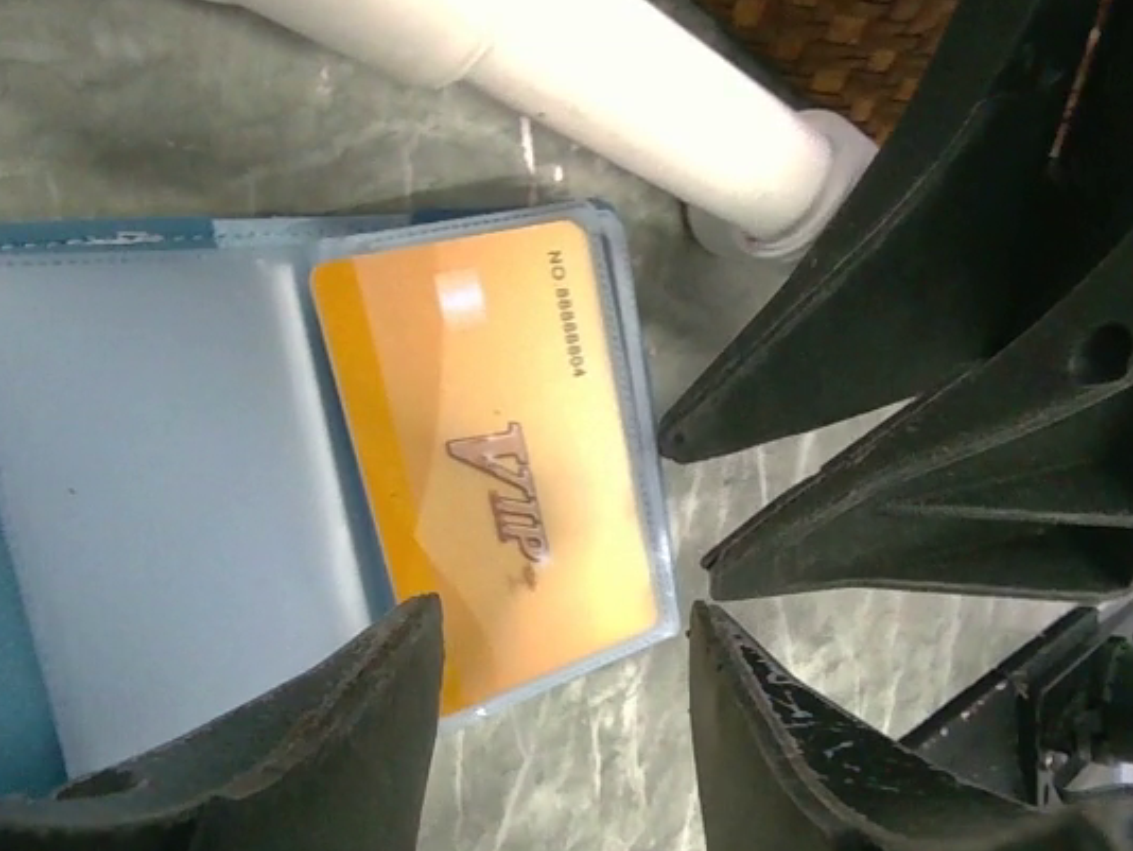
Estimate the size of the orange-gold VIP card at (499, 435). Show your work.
Real span ≈ 8.9 cm
Edge pixels: (459, 223), (545, 678)
Apparent span = √((545 - 459)² + (678 - 223)²) = 463 px
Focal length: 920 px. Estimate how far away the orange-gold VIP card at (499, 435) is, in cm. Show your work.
Distance from the camera = focal length · real span / apparent span = 920 · 8.9 / 463 = 17.7 cm
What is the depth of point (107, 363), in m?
0.14
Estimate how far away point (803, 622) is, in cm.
29.3
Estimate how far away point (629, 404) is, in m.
0.19
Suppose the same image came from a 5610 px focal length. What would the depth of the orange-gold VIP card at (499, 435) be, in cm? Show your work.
Distance from the camera = focal length · real span / apparent span = 5610 · 8.9 / 463 = 107.8 cm
